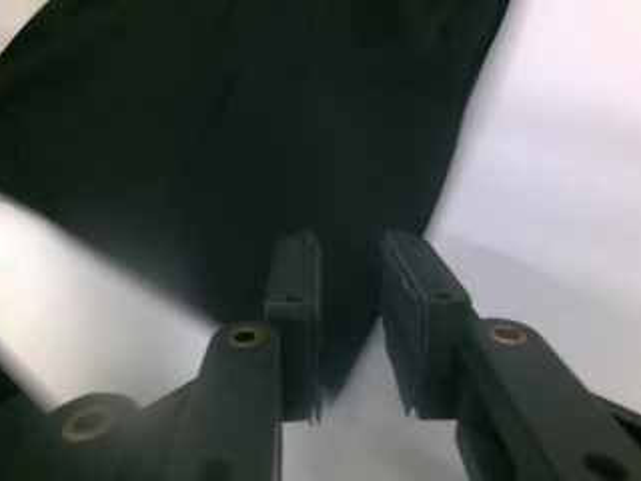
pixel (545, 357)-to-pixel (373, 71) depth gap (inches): 3.8
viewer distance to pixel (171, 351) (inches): 5.0
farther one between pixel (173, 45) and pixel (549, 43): pixel (173, 45)
